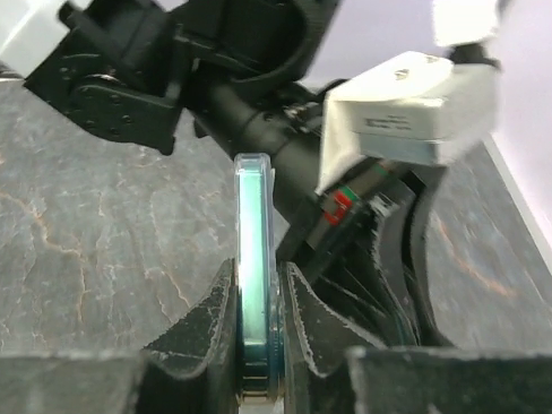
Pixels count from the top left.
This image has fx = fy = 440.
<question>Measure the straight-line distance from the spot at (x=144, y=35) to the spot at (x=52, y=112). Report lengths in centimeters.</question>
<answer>approx 40.2 centimeters</answer>
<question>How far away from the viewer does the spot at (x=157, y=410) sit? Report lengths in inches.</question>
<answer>1.6 inches or so.</answer>
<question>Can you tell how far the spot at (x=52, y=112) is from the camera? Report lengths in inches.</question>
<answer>About 22.3 inches from the camera.</answer>
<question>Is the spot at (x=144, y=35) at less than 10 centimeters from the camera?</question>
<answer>No.</answer>
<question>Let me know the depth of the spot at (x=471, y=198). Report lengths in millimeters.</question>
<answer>Roughly 574 millimeters.</answer>
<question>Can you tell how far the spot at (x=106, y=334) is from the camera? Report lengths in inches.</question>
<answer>The camera is 16.0 inches from the spot at (x=106, y=334).</answer>
